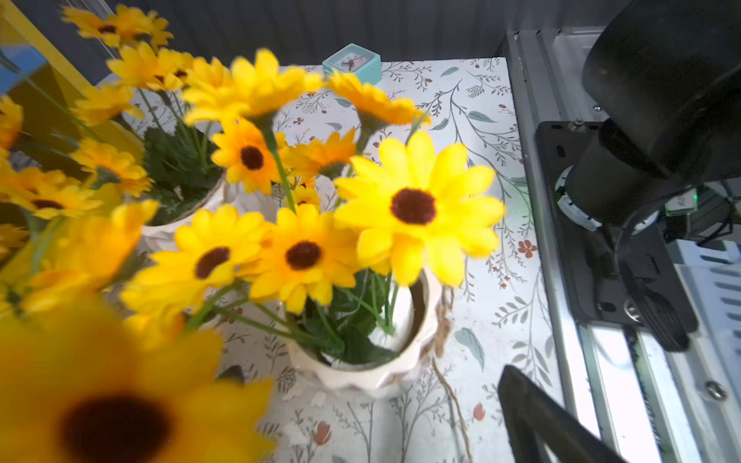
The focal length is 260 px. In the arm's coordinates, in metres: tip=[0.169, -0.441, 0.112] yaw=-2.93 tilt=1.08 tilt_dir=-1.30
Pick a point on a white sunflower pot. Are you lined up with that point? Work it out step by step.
White sunflower pot: pixel (379, 381)
Spot straight below the gripper: (376, 384)
Offset right in the picture ≈ 0.001 m
Offset up in the picture ≈ 0.001 m
Picture right, in the arm's axes = (cos(yaw), sin(yaw)) = (cos(-2.93), sin(-2.93)) = (-0.978, -0.210)
Picture up, in the arm's axes = (-sin(yaw), cos(yaw)) = (0.210, -0.978)
Move = offset right × picture right + offset up × picture up = 0.001 × (-0.978, -0.210) + 0.001 × (0.210, -0.978) = (-0.001, -0.001) m
New position = tip + move = (0.169, -0.441) + (-0.001, -0.001) = (0.168, -0.442) m
Distance to move = √((-0.001)² + (-0.001)²) = 0.001 m
Lined up (within 0.02 m)? 0.001 < 0.02, so yes
